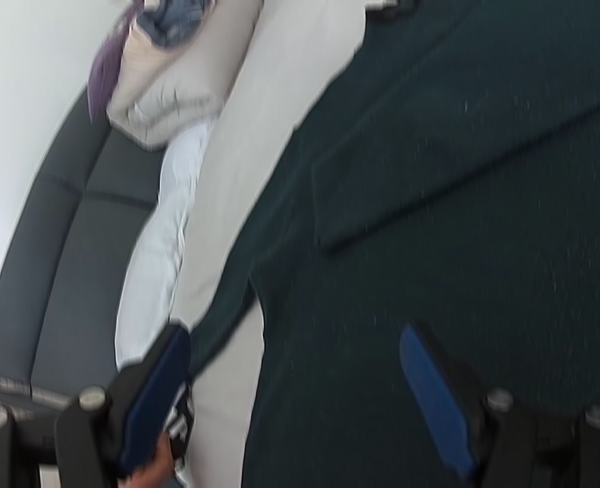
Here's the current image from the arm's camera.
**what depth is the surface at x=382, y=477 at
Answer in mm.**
167 millimeters.

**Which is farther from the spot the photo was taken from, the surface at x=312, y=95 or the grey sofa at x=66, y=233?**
The grey sofa at x=66, y=233.

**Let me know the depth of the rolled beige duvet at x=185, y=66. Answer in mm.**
1140 millimeters.

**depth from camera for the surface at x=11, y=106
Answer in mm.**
1492 millimeters.

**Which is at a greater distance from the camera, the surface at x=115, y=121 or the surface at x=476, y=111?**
The surface at x=115, y=121.

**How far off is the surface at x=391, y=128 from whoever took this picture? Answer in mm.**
254 millimeters.

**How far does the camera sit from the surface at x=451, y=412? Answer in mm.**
77 millimeters.

